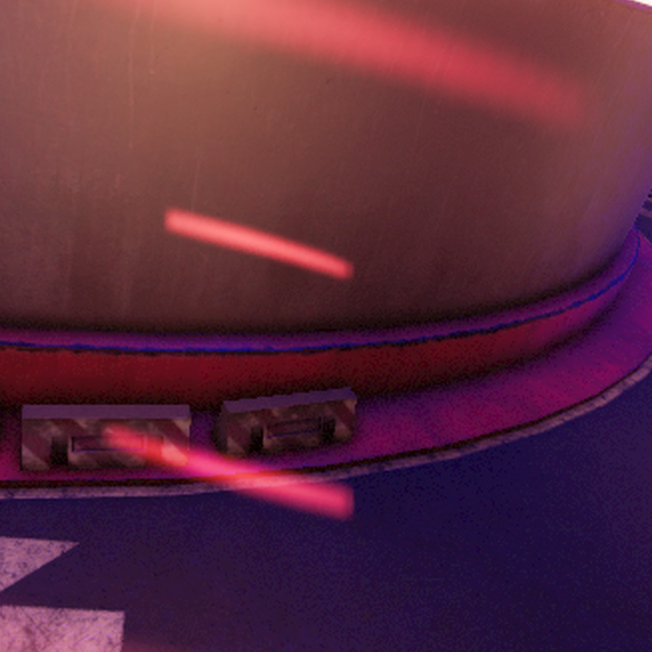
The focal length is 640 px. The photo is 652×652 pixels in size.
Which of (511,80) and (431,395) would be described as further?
(431,395)

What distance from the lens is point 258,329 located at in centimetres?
1156

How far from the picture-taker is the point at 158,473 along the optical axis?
9592 millimetres

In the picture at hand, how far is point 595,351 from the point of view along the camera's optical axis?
17812mm

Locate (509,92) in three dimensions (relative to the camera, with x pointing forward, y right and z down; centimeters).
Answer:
(1165, 308, -402)

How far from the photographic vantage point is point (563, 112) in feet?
42.0

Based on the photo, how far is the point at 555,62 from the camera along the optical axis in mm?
11942

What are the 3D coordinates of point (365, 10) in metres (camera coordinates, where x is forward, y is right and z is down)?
(9.42, 0.51, -4.51)

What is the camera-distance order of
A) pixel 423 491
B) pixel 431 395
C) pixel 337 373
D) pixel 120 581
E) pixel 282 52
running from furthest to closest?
pixel 431 395 → pixel 337 373 → pixel 423 491 → pixel 282 52 → pixel 120 581

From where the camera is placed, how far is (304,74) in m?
9.50

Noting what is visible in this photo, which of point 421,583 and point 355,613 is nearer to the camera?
point 355,613

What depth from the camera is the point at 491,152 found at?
12.2 metres

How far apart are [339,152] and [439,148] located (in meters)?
2.00

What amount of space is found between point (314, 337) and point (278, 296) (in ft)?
3.78

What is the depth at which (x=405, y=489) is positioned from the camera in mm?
11075

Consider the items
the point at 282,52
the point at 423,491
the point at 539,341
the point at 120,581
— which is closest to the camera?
the point at 120,581

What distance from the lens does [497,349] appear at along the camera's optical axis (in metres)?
15.0

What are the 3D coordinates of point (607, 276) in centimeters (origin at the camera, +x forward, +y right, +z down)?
(1950, 788, -140)

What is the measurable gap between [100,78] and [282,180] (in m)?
3.13

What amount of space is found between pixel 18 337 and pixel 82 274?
1.42 m

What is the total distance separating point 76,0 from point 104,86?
1069mm

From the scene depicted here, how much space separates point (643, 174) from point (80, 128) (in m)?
14.7
